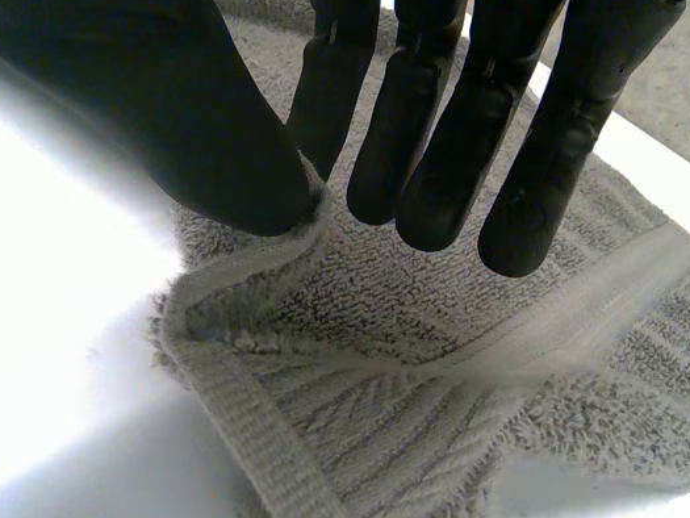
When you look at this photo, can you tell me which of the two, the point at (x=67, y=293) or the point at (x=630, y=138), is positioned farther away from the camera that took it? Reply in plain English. The point at (x=630, y=138) is more distant.
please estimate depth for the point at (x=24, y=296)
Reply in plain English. The point at (x=24, y=296) sits about 13.9 centimetres away.
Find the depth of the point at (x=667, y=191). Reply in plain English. Looks like 48.7 centimetres.
